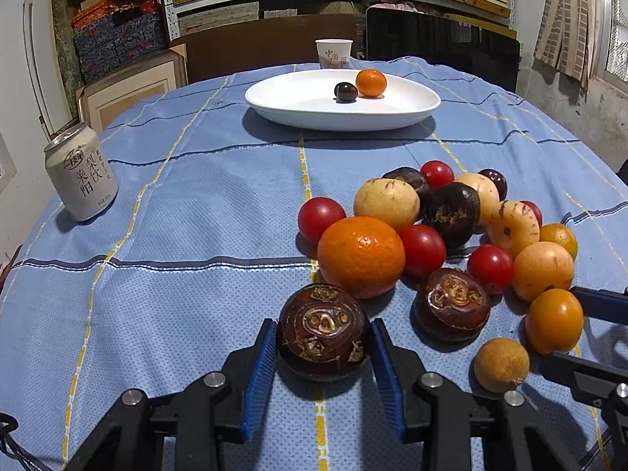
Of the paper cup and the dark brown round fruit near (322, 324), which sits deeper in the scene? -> The paper cup
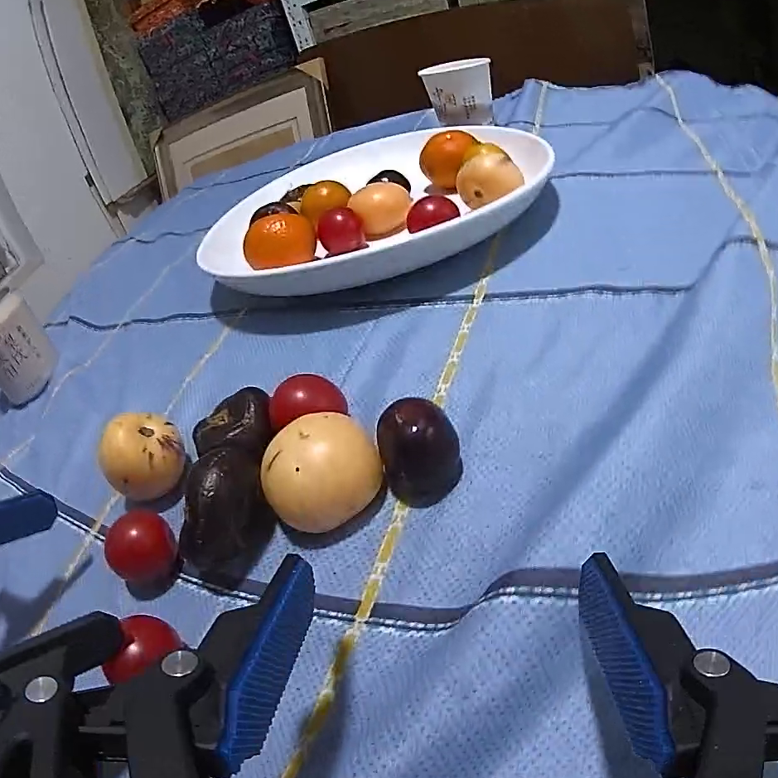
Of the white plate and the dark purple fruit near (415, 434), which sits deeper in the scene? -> The white plate
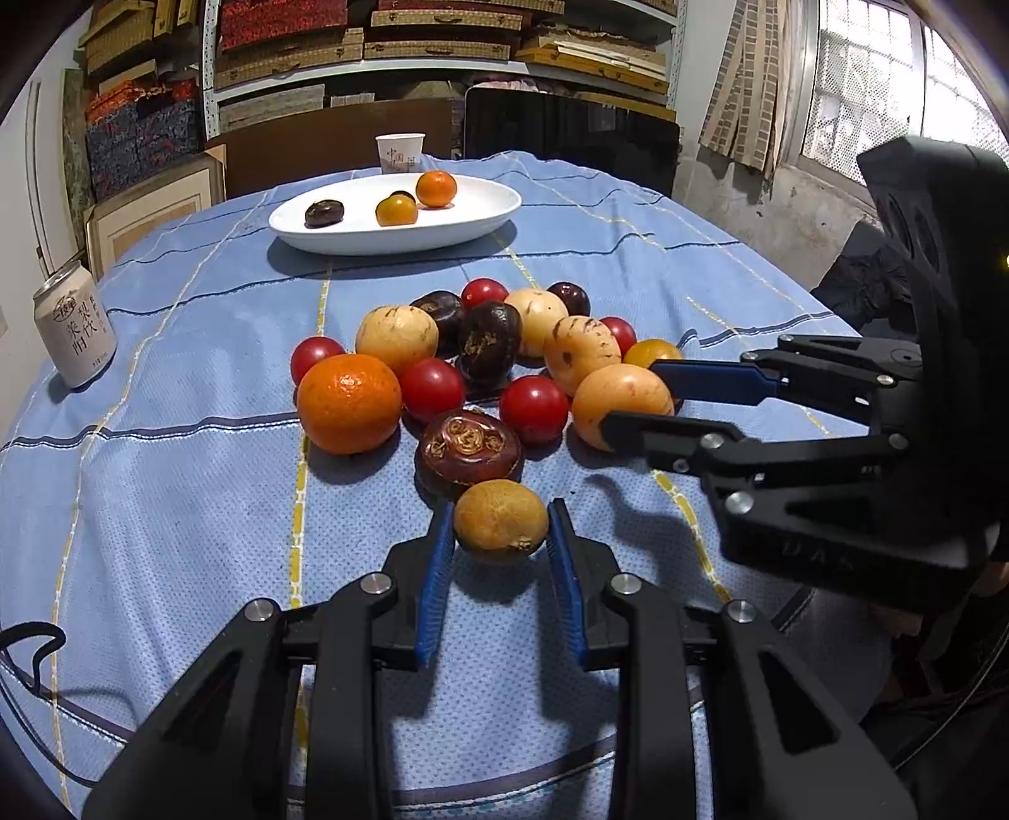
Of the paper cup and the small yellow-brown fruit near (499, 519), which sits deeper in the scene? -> The paper cup
